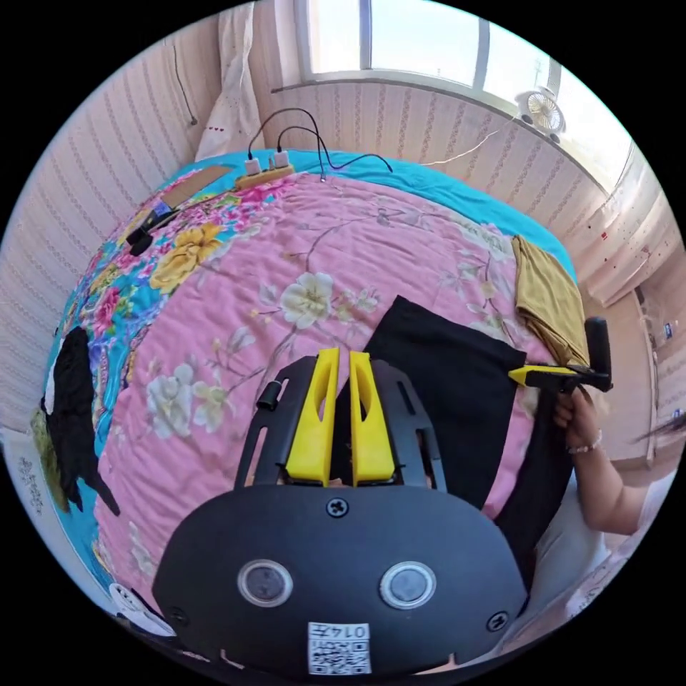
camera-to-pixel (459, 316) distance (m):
0.298
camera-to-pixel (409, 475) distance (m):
0.058
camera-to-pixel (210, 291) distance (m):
0.319
